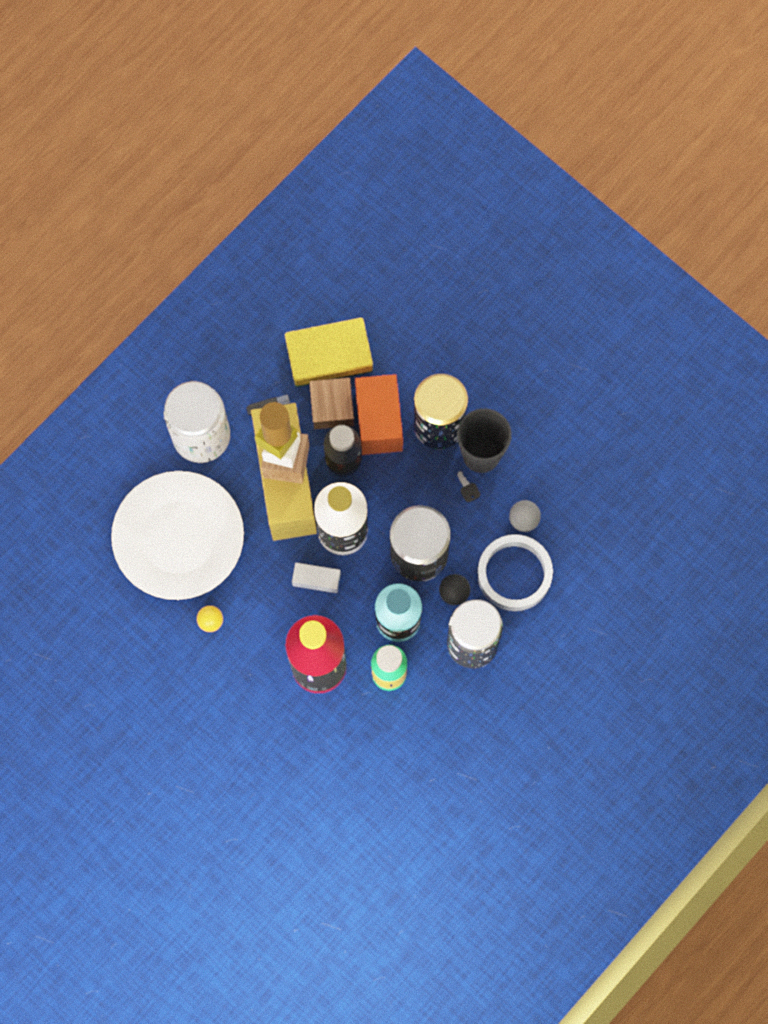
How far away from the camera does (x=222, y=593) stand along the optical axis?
2712mm

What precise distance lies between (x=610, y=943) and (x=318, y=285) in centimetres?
92.8

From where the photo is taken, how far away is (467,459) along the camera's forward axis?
105.87 inches

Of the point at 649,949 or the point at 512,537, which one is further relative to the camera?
the point at 512,537

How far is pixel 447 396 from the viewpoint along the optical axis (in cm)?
264.7

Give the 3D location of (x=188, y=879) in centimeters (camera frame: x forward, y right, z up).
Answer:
(262.4, -24.1, -45.4)

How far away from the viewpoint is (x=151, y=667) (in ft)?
8.822

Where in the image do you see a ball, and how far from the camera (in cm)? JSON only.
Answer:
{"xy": [525, 515], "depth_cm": 269.4}

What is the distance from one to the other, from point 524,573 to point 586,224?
48.4 centimetres

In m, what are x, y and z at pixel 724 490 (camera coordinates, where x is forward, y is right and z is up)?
(2.741, 0.439, 0.028)

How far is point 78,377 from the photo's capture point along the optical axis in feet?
11.429

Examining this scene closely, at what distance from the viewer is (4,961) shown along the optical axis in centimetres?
260.1

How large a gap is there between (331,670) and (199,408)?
37.0 centimetres

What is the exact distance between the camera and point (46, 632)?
2701 mm

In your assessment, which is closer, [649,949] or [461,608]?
[649,949]

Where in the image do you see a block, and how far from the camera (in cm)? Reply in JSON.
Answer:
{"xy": [316, 578], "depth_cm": 269.2}

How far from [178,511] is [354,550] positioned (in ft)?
0.763

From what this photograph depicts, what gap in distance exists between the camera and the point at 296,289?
2.811m
